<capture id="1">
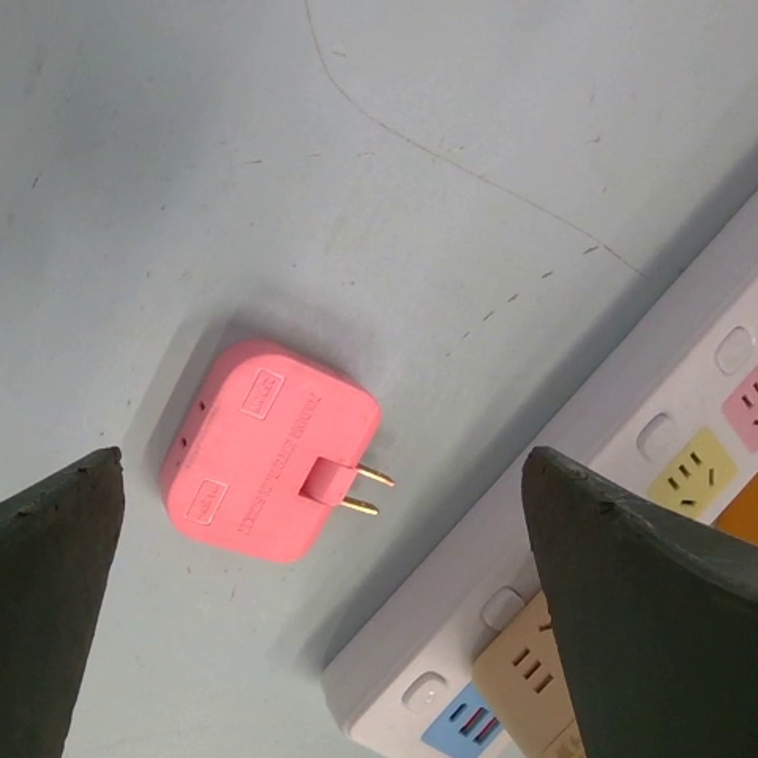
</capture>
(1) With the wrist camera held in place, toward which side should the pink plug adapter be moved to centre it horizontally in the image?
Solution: right
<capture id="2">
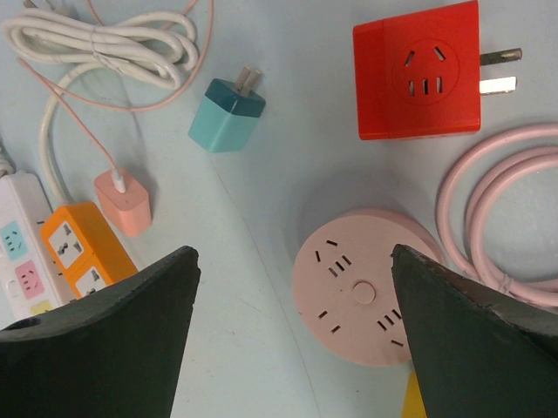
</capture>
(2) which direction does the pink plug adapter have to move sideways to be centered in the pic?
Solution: right
